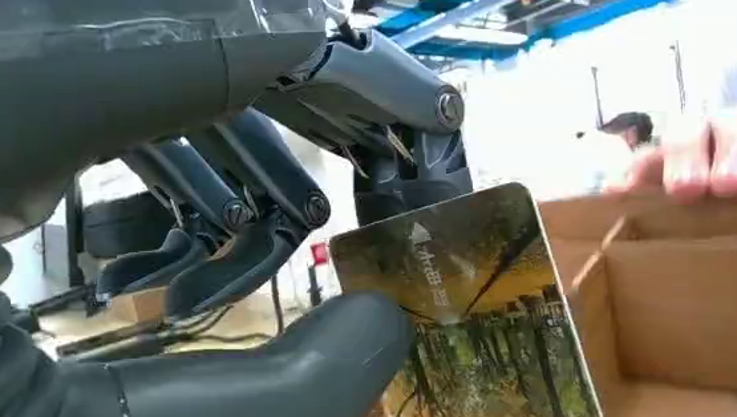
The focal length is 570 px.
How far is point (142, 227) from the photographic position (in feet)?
3.456

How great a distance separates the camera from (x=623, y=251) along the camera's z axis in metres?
0.203

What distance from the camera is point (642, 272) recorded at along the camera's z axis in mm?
198

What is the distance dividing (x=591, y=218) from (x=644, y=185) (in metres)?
0.025

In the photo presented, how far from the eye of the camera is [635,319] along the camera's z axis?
0.665 feet

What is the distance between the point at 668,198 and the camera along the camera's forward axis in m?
0.209

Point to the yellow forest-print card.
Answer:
(491,377)

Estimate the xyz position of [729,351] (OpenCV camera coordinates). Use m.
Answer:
(0.121, 0.048, 0.179)

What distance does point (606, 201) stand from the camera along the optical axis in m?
0.231

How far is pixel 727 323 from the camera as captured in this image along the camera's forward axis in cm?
17.8

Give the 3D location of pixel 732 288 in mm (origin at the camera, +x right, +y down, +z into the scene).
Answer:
(119, 26, 176)

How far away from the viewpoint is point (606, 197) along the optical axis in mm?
232
